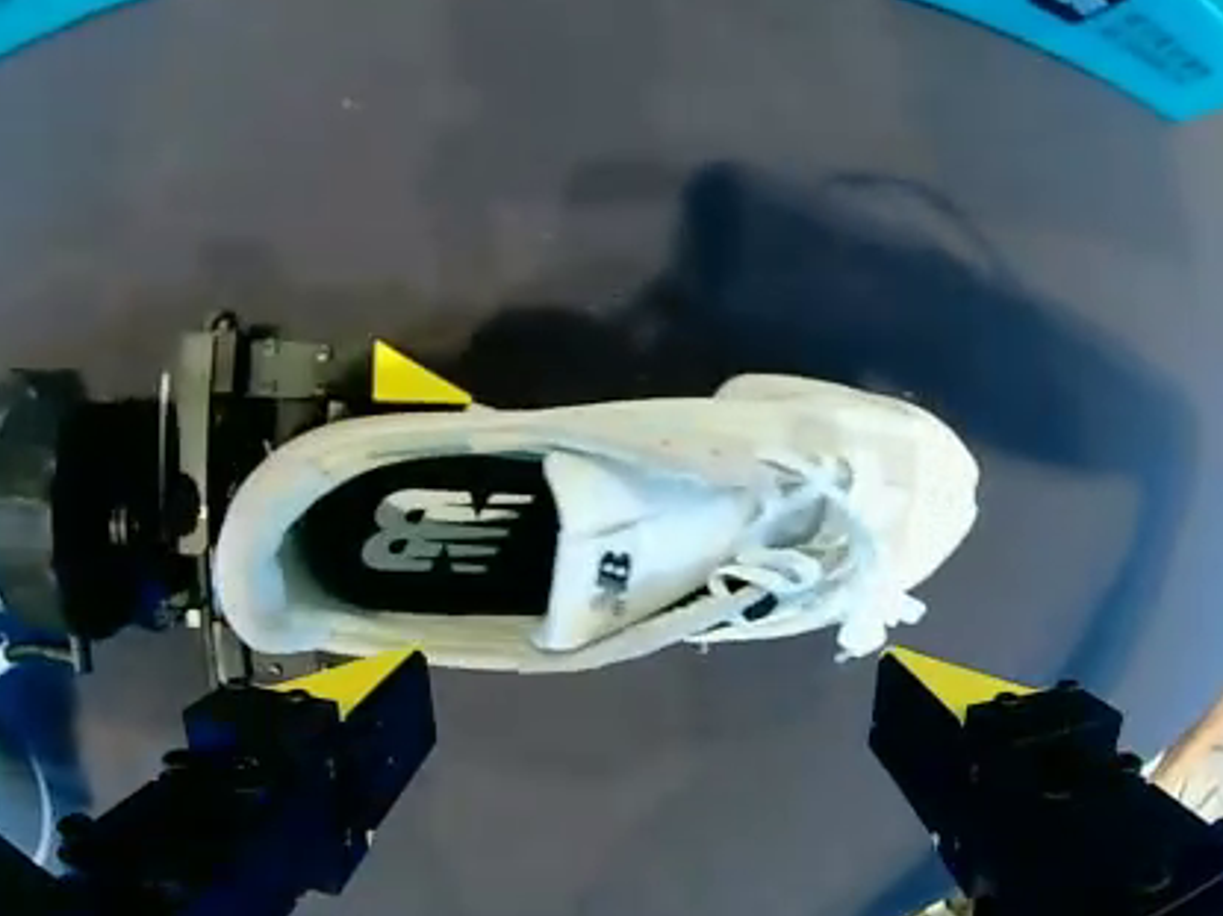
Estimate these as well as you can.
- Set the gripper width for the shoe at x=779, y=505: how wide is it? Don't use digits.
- seven centimetres
